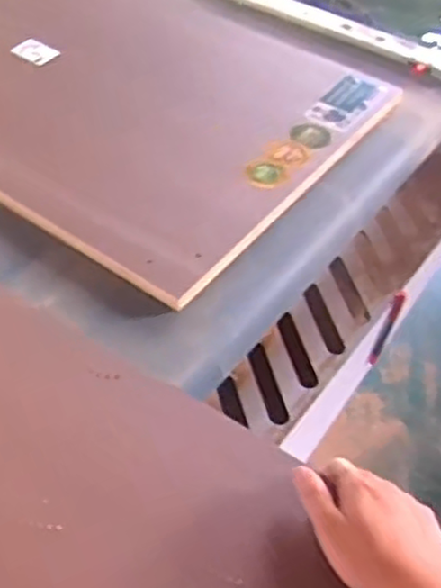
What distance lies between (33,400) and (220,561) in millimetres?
219

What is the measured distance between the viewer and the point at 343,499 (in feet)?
1.765

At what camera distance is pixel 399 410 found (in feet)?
6.274

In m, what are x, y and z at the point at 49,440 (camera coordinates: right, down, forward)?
(-0.149, 0.129, 0.587)

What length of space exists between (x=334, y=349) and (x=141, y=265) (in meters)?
0.273

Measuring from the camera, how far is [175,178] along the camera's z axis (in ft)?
2.752

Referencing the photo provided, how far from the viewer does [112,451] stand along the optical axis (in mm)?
591

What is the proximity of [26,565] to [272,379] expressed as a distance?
0.416 meters

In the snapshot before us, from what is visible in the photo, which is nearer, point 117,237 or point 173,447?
point 173,447

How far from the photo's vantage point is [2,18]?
3.426ft

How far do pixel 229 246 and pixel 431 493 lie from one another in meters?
1.166

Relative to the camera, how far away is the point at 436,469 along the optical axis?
169.7cm

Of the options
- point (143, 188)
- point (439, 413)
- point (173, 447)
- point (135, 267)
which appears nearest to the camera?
point (173, 447)

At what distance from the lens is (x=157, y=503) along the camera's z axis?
0.566 m

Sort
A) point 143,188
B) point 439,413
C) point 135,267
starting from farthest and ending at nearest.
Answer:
point 439,413
point 143,188
point 135,267

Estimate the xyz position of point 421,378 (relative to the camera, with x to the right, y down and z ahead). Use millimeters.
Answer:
(536, 234, 1944)

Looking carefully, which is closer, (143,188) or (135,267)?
(135,267)

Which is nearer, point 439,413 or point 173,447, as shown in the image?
point 173,447

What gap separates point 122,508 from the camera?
55.8 centimetres

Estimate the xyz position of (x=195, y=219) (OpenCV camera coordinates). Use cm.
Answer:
(-2.9, -8.1, 78.4)

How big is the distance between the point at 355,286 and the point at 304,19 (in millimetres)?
404

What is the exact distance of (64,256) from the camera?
0.766 meters

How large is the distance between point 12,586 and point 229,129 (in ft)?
1.981
